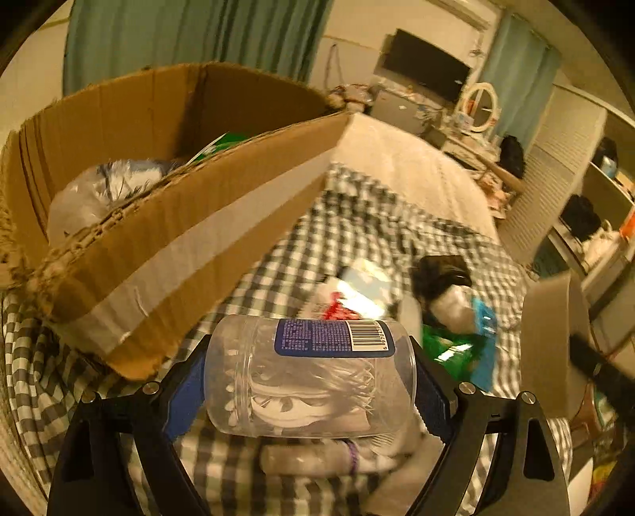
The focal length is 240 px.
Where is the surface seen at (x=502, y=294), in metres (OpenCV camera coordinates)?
(0.286, 0.034, 0.276)

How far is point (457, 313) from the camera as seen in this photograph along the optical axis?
0.229m

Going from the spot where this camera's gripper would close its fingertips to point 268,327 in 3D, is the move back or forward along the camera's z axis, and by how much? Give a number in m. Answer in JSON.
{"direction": "back", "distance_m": 0.030}

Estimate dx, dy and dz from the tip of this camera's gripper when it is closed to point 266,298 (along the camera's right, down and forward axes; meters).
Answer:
(-0.036, -0.012, 0.078)

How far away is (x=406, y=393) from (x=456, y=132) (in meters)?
2.257

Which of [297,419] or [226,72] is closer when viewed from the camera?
[297,419]

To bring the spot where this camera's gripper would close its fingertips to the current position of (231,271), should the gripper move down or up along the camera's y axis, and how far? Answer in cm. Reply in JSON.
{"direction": "up", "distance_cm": 3.5}

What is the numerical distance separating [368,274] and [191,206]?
185 millimetres

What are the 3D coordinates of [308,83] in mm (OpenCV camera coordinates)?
(4, -1612, 1650)

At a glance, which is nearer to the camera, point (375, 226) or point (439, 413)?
point (439, 413)

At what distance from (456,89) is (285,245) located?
2.338m

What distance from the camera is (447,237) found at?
13.44 inches

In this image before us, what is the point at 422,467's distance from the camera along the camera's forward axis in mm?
136

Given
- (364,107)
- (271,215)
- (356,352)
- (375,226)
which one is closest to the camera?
(356,352)

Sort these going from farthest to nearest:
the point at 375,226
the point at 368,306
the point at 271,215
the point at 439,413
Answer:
the point at 375,226
the point at 368,306
the point at 271,215
the point at 439,413

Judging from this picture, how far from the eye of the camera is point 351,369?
8.7 centimetres

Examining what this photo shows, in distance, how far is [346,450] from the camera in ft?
0.435

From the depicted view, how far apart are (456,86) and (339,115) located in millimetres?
2291

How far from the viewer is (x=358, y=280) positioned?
223mm

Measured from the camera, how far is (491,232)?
375 millimetres

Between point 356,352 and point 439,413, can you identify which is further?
point 356,352

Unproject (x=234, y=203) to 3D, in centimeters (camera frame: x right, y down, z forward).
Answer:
(-3.4, -3.2, 10.8)

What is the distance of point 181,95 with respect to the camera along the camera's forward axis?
0.224 m

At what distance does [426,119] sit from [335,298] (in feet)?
7.338

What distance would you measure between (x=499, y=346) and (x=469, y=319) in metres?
0.093

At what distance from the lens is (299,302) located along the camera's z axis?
214 mm

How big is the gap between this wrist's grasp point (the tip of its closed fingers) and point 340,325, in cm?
3.3
